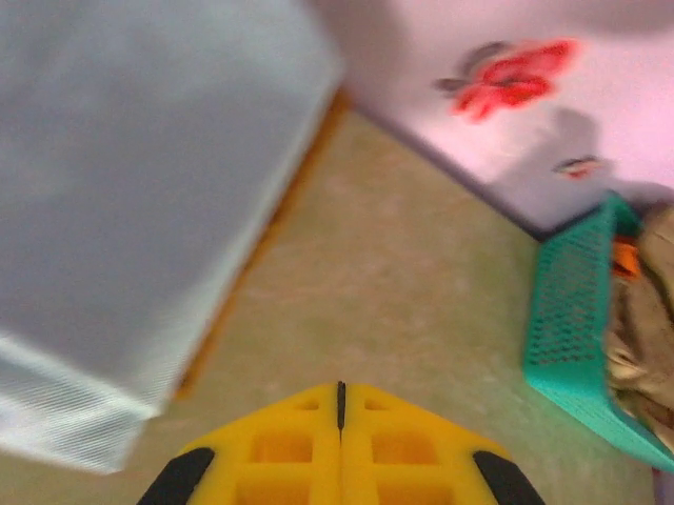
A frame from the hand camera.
> What is the direct line distance between the surface at (569, 401) and the trousers at (649, 316)?
Options: 179 millimeters | 87 millimeters | 125 millimeters | 61 millimeters
125 millimeters
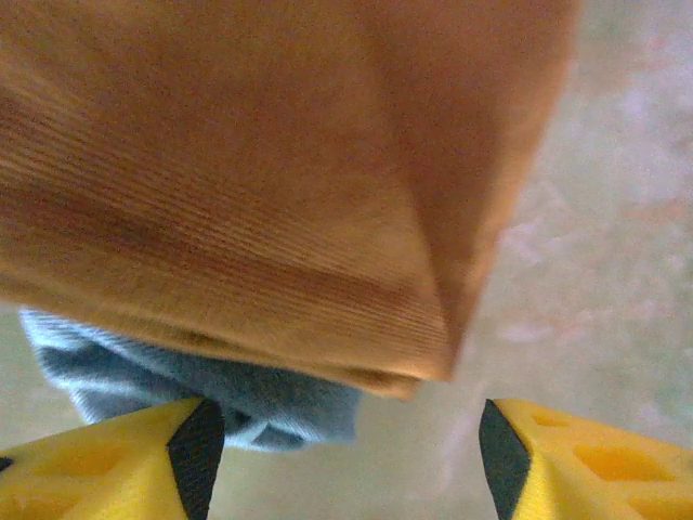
> What is the direct line distance between the grey-blue cloth at (218, 395) and the surface at (606, 68)?
Options: 103 millimeters | 216 millimeters
216 millimeters
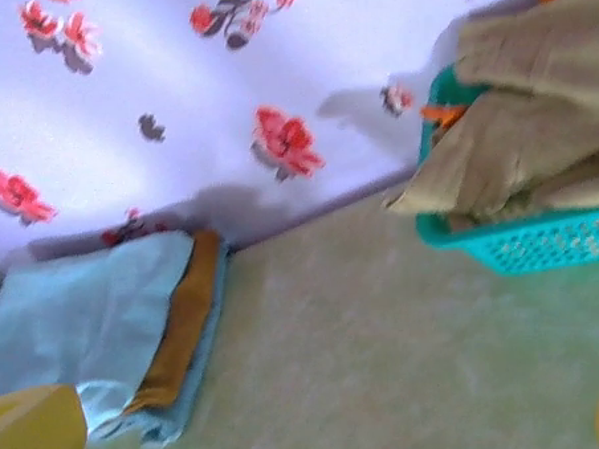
> What is the direct line distance between the folded trousers at (68, 322) and the surface at (21, 13)?
Options: 407 millimeters | 1461 millimeters | 771 millimeters | 2768 millimeters
407 millimeters
